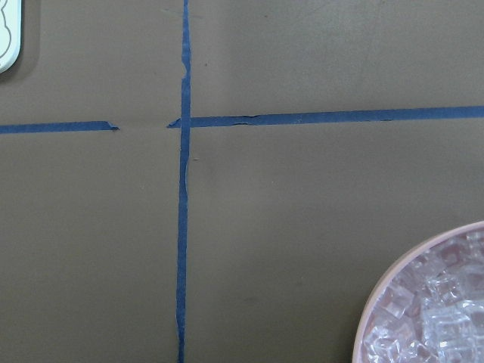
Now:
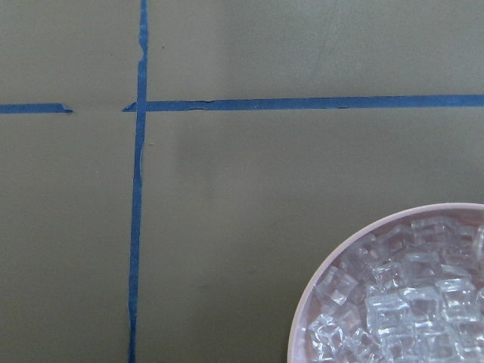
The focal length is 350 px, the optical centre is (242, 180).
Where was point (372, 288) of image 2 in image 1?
[427, 300]
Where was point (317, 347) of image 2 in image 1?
[372, 359]
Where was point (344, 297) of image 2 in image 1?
[401, 310]
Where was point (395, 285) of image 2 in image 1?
[454, 297]
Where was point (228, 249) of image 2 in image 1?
[275, 262]
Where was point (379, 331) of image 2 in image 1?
[440, 344]
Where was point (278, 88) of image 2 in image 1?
[321, 101]
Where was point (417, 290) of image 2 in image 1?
[473, 302]
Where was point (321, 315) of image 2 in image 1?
[375, 327]
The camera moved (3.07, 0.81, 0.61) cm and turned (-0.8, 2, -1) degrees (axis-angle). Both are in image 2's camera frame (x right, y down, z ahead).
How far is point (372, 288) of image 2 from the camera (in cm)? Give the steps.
In image 1: (427, 300)
Lens distortion: small
With the camera's turn undone = (427, 300) rotated by (0.8, -2, 1) degrees = (409, 296)
Parallax in x = 409 - 372 = 37 px
Pixels from centre = 409 - 242 = 167 px
Depth = (focal length * move right - pixels from centre * move ahead) / parallax = (350 * 3.07 - 167 * 0.61) / 37 = (1074.5 - 101.87) / 37 = 972.63 / 37 = 26.3 cm
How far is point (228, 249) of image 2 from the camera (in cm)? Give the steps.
In image 1: (275, 262)
Lens distortion: small
With the camera's turn undone = (275, 262) rotated by (0.8, -2, 1) degrees = (261, 257)
Parallax in x = 261 - 228 = 33 px
Pixels from centre = 261 - 242 = 19 px
Depth = (focal length * move right - pixels from centre * move ahead) / parallax = (350 * 3.07 - 19 * 0.61) / 33 = (1074.5 - 11.59) / 33 = 1062.91 / 33 = 32.2 cm
